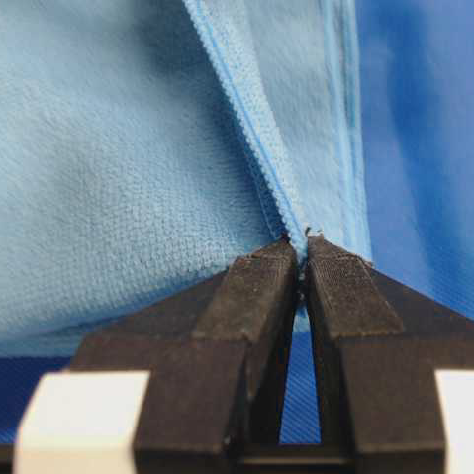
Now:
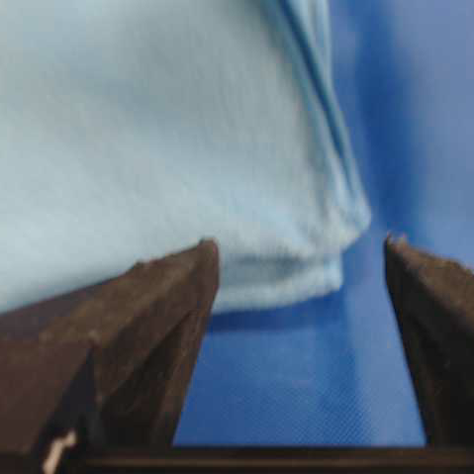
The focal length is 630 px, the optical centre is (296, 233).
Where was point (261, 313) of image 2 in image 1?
hidden
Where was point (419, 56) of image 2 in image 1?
out of view
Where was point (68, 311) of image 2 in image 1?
on the gripper
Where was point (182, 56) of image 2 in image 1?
out of view
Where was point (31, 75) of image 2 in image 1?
out of view
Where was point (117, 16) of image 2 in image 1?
out of view
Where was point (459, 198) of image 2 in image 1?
out of view
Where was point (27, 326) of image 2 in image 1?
on the gripper
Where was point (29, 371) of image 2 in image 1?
on the gripper
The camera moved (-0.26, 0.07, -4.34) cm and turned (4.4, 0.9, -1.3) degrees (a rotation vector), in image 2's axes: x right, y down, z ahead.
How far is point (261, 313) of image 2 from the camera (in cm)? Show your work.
In image 1: hidden, so can't triangulate
Depth by eye ≈ 22.5 cm
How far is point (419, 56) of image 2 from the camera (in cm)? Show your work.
In image 1: out of view, so can't triangulate
Depth by eye ≈ 24.8 cm
